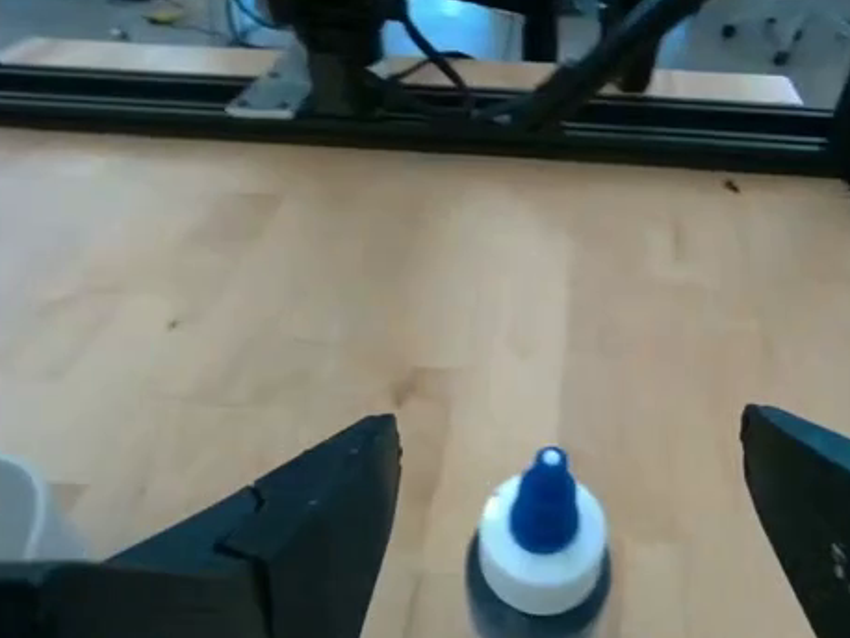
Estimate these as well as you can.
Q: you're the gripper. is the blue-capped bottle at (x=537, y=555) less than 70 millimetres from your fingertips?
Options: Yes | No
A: Yes
